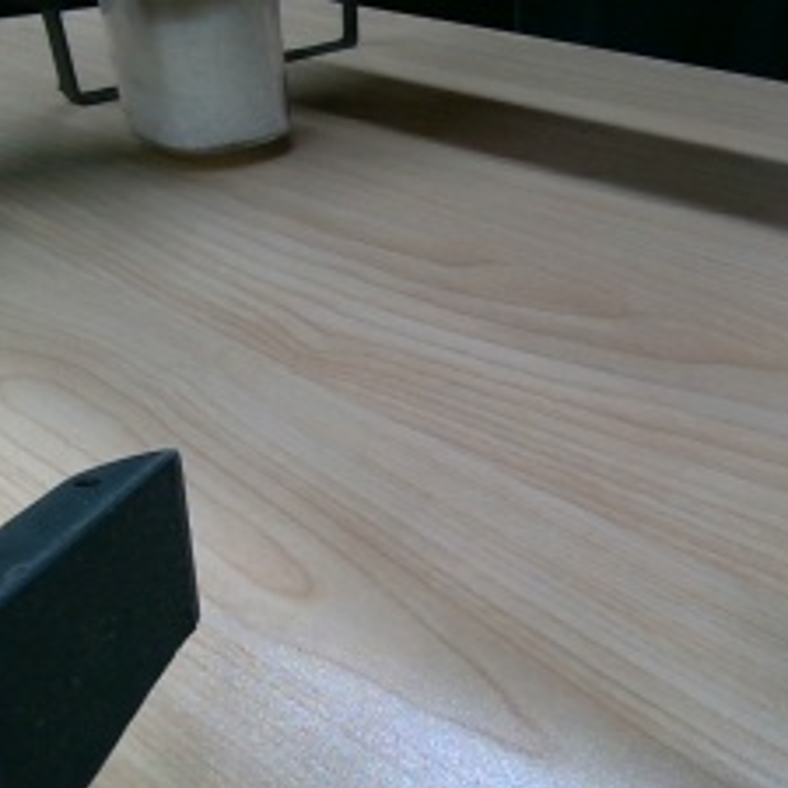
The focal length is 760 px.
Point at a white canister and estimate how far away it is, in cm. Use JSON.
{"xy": [197, 47], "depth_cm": 37.3}
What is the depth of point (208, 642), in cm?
16.3
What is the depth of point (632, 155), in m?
0.449
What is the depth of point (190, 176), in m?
0.390
